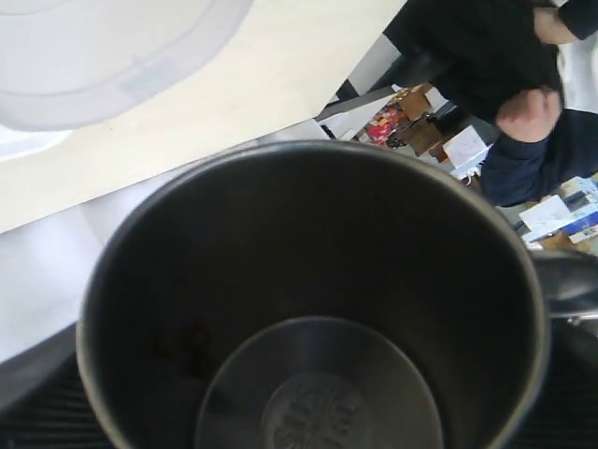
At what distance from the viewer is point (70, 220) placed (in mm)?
587

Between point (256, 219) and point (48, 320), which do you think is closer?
point (256, 219)

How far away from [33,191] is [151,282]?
49.4cm

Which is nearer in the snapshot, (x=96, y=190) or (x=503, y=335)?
(x=503, y=335)

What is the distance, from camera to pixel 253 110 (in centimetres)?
67.9

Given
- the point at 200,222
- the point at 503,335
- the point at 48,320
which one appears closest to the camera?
the point at 503,335

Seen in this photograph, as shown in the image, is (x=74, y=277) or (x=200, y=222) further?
(x=74, y=277)

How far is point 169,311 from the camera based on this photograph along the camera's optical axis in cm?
10.7

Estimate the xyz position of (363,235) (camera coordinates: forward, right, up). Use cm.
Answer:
(11.6, 1.7, -0.7)

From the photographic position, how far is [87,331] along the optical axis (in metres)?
0.09

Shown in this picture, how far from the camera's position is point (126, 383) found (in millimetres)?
88

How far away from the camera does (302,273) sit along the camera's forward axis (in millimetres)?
125

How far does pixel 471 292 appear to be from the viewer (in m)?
0.10

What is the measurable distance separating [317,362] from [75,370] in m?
0.06

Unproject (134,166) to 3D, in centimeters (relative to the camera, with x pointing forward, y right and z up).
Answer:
(61.0, -21.6, 5.1)

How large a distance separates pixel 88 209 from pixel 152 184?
3.65 inches

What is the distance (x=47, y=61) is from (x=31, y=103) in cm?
1.7

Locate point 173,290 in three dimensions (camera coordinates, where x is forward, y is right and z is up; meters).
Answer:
(0.109, -0.029, -0.020)

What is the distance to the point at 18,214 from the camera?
0.55 meters

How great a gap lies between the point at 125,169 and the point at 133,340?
1.805 feet

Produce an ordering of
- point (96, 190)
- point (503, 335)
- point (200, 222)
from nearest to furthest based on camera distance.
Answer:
1. point (503, 335)
2. point (200, 222)
3. point (96, 190)

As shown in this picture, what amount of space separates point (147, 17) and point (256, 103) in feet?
1.72

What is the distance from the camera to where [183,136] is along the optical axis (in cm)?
61.6
